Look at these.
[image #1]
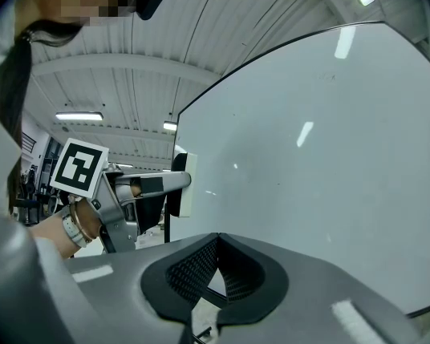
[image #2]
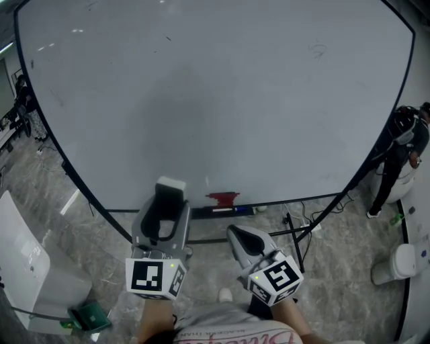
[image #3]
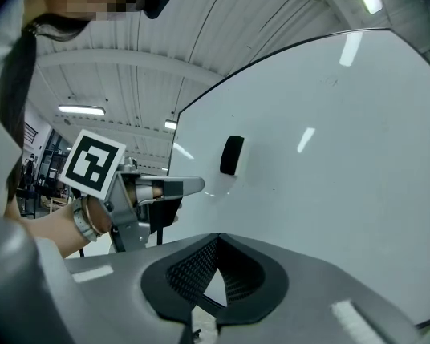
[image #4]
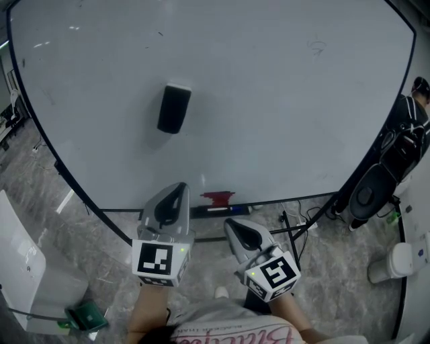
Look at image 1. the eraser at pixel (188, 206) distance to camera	18.6 cm.
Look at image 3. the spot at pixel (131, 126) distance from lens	260.4 cm.
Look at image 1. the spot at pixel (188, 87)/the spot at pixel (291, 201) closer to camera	The spot at pixel (291, 201).
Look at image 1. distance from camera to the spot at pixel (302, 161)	23.1 cm.
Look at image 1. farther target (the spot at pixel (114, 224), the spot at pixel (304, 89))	The spot at pixel (304, 89).
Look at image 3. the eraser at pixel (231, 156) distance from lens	32.8 cm.
